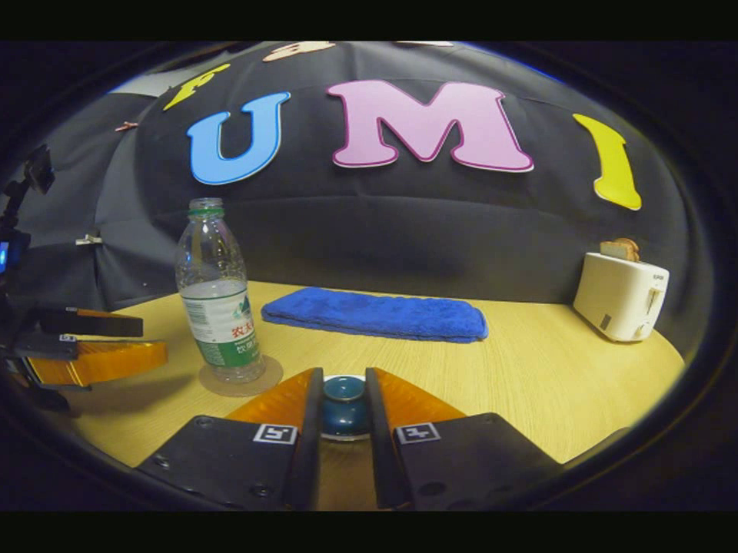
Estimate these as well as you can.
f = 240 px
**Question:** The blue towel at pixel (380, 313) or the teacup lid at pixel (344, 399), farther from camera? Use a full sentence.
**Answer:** In this photo, of the blue towel at pixel (380, 313) and the teacup lid at pixel (344, 399), the more distant one is the blue towel.

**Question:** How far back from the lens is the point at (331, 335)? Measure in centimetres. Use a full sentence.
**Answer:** In this image, the depth of the point at (331, 335) is roughly 32.2 cm.

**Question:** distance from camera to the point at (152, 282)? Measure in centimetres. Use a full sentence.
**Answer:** The distance from the camera to the point at (152, 282) is 48.0 cm.

